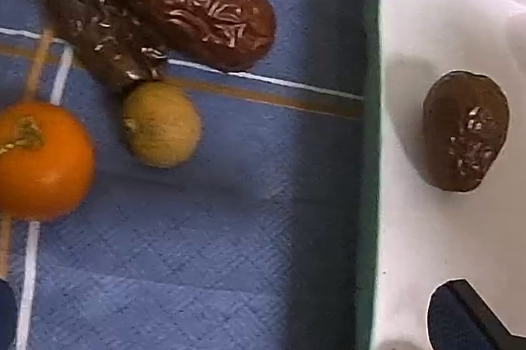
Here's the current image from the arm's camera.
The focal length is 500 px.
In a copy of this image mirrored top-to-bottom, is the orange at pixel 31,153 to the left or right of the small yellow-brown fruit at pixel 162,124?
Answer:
left
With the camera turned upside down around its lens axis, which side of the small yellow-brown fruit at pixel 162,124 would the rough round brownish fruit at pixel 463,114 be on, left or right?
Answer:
left
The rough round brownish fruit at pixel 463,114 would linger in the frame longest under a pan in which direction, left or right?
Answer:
right
